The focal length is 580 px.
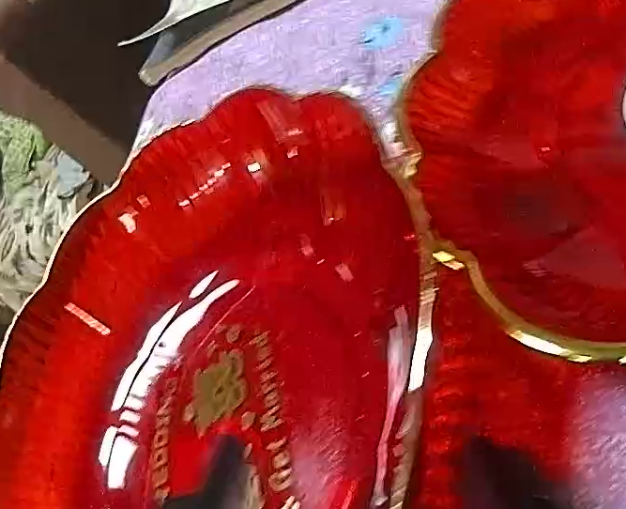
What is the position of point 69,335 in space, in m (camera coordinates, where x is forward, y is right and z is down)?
(0.215, -0.097, 0.030)

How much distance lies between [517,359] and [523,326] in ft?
0.078

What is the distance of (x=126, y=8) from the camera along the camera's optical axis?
125.6cm

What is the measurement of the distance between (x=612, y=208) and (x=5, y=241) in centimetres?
225.0

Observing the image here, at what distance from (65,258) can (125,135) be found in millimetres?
1136

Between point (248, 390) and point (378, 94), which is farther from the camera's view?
point (378, 94)

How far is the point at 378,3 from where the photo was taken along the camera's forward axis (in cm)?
23.7

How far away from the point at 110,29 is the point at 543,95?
1.294 m

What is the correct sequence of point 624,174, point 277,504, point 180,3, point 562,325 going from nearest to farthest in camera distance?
point 562,325 → point 624,174 → point 277,504 → point 180,3

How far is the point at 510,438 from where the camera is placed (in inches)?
4.46

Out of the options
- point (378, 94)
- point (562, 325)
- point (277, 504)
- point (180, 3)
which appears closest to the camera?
point (562, 325)

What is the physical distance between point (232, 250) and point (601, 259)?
4.93 inches

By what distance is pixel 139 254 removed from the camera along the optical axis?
0.213 metres

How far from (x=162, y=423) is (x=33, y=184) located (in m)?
2.121

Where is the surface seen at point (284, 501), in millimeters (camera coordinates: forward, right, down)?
(143, -8, 65)

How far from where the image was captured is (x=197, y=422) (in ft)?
0.594

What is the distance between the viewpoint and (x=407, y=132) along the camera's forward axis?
146 mm

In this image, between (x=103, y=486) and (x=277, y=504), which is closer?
(x=277, y=504)

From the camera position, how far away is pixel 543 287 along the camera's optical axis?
0.113 meters

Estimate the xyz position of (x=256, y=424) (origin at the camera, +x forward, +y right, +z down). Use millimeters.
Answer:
(163, -17, 49)

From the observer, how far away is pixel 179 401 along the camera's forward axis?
19.2 cm

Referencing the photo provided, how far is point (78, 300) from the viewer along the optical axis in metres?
0.216

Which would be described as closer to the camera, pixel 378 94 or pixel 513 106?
pixel 513 106
